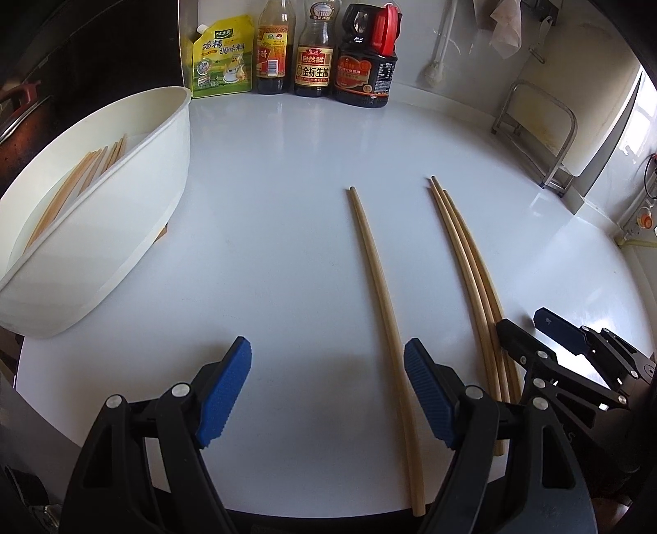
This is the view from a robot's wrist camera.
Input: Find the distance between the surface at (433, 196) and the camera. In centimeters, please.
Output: 22.5 centimeters
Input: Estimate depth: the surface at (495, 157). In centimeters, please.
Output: 33.3 centimeters
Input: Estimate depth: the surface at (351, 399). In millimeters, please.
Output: 118 millimeters
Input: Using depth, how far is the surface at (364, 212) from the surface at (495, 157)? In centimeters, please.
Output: 33.6 centimeters
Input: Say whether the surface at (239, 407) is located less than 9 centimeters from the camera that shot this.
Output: no
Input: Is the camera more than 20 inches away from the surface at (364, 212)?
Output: no
